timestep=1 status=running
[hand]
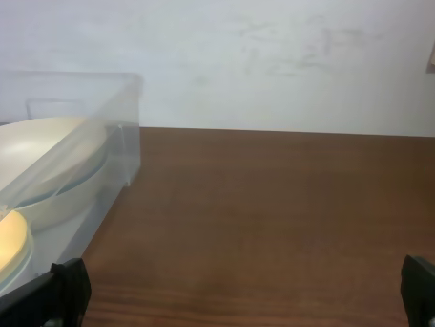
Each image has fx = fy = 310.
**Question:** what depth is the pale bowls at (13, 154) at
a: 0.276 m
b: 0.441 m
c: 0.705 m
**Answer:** b: 0.441 m

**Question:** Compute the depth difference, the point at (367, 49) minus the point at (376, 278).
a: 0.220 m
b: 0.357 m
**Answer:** a: 0.220 m

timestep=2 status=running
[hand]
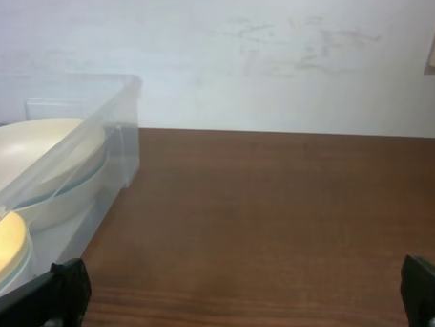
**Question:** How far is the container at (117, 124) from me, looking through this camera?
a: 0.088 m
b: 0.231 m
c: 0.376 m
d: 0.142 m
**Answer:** c: 0.376 m

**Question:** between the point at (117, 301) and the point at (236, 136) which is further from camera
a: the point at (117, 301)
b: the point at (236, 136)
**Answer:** b: the point at (236, 136)

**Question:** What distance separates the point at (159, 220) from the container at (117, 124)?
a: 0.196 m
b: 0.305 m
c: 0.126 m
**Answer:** c: 0.126 m

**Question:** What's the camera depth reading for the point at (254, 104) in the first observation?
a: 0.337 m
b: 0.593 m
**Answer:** b: 0.593 m

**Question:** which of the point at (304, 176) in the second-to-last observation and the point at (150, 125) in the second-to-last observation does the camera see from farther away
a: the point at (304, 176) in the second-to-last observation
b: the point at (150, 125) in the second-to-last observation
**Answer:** b: the point at (150, 125) in the second-to-last observation

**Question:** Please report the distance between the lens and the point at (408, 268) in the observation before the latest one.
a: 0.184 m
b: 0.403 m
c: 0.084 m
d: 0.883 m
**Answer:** c: 0.084 m

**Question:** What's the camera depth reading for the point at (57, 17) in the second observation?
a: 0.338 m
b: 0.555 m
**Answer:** b: 0.555 m

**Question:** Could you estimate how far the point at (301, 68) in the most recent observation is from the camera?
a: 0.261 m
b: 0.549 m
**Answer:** b: 0.549 m

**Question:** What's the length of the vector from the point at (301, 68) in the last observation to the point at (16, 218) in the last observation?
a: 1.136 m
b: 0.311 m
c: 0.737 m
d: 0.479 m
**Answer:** d: 0.479 m

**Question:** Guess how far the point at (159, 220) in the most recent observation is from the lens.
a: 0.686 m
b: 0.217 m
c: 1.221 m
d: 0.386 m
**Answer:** d: 0.386 m

